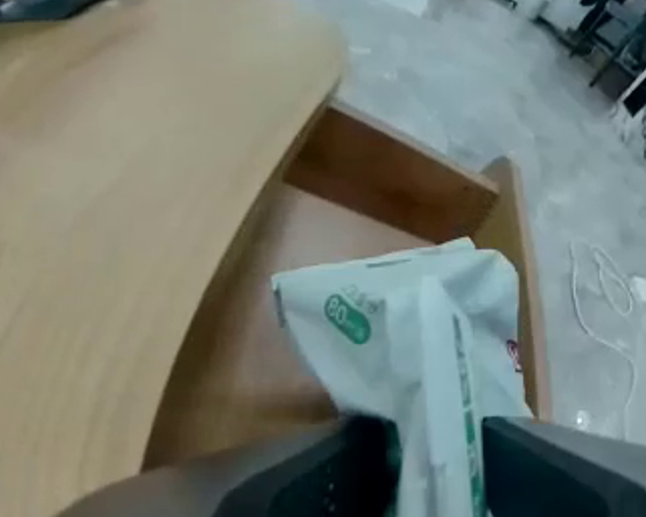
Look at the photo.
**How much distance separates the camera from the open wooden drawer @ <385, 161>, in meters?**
0.248 meters

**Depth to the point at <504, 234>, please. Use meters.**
0.220 meters

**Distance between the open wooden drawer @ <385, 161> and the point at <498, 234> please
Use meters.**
0.116 meters

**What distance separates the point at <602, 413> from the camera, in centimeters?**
49.0 centimeters

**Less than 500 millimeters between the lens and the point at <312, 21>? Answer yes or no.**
yes

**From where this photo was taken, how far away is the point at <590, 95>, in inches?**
68.4 inches

